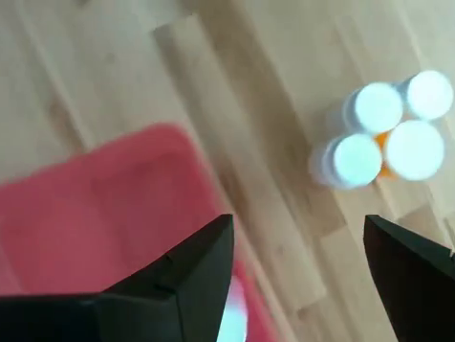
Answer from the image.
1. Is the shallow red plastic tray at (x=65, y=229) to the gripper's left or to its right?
I'd say left.
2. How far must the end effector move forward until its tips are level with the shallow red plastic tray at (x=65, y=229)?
Around 125 millimetres forward.
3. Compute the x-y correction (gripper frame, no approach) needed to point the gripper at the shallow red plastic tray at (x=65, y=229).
Shift 183 millimetres left and 77 millimetres down.
